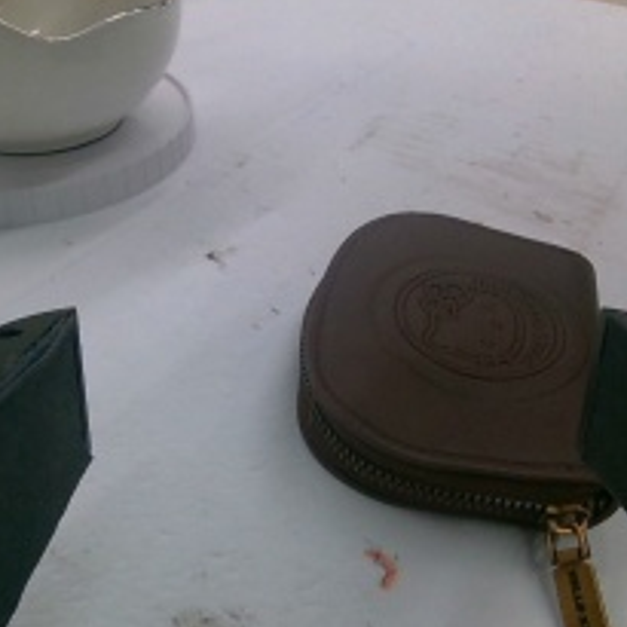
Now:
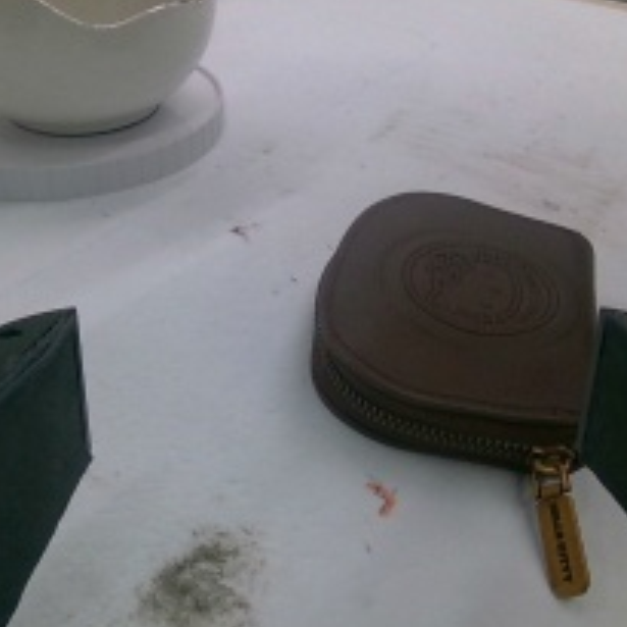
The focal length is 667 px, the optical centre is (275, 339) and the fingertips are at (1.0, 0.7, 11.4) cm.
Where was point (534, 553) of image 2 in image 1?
out of view
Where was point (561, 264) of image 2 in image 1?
[563, 292]
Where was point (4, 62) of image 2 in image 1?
out of view
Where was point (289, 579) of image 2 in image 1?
out of view
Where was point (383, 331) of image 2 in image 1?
[376, 377]
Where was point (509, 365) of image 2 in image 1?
[516, 414]
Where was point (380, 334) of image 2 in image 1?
[373, 380]
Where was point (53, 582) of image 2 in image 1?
out of view
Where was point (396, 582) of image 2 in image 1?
out of view
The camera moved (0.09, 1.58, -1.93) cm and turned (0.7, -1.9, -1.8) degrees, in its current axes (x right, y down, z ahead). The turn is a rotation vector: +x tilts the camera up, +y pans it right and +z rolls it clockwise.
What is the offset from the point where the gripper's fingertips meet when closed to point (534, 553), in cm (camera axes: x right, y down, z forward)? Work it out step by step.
Match in image 1: out of view, so can't triangulate
Depth by eye ≈ 17.0 cm
Right of the camera = (x - centre x) * depth / focal length = (534 - 275) * 17.0 / 667 = 6.6 cm
Down from the camera = (y - centre y) * depth / focal length = (553 - 339) * 17.0 / 667 = 5.5 cm
Offset = (right, down, depth) - fingertips = (6.6, 5.5, 17.0) - (1.0, 0.7, 11.4) = (5.6, 4.8, 5.6) cm
Between the fingers? no
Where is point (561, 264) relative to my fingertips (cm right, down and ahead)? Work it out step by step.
Match in image 1: (563, 292)
Lens distortion: small
Without the rotation = (563, 292) rotated by (-0.7, 1.9, 1.8) degrees = (591, 309)
Shift in y = 309 - 264 = 45 px
Pixels from centre = 309 - 339 = -30 px
Depth = (focal length * move down - pixels from centre * move ahead) / shift = (667 * 1.58 - (-30) * (-1.93)) / 45 = (1053.86 - 57.9) / 45 = 995.96 / 45 = 22.1 cm
Right of the camera = (x - centre x) * depth / focal length = (561 - 275) * 22.1 / 667 = 9.5 cm
Down from the camera = (y - centre y) * depth / focal length = (264 - 339) * 22.1 / 667 = -2.5 cm
Offset = (right, down, depth) - fingertips = (9.5, -2.5, 22.1) - (1.0, 0.7, 11.4) = (8.5, -3.2, 10.7) cm
Between the fingers? no
